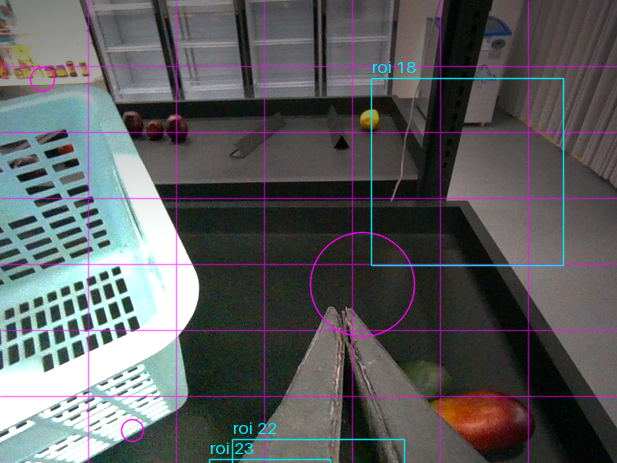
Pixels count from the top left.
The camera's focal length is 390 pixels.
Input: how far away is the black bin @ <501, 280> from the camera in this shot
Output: Roughly 61.3 centimetres from the viewpoint.
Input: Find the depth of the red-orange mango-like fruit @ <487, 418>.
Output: Maybe 44.0 centimetres.
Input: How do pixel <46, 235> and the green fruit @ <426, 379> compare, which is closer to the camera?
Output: Pixel <46, 235> is closest.
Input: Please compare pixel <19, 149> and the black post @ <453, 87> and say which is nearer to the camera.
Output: That's pixel <19, 149>.
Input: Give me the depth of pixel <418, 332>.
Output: Looks like 61.4 centimetres.
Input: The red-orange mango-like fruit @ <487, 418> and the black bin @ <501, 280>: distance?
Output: Somewhere around 24.5 centimetres.
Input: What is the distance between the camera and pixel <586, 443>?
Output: The depth is 41.5 centimetres.
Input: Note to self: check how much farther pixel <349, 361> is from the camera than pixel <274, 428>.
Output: by 2.3 centimetres
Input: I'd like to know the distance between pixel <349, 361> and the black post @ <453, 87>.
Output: Best guess: 73.0 centimetres.
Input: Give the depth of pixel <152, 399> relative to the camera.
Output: 27.8 centimetres from the camera.
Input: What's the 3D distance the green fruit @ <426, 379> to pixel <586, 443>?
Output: Just about 17.5 centimetres.
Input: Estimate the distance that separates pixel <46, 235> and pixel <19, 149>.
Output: I'd say 8.8 centimetres.
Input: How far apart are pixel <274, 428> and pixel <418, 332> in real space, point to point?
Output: ~59.5 centimetres
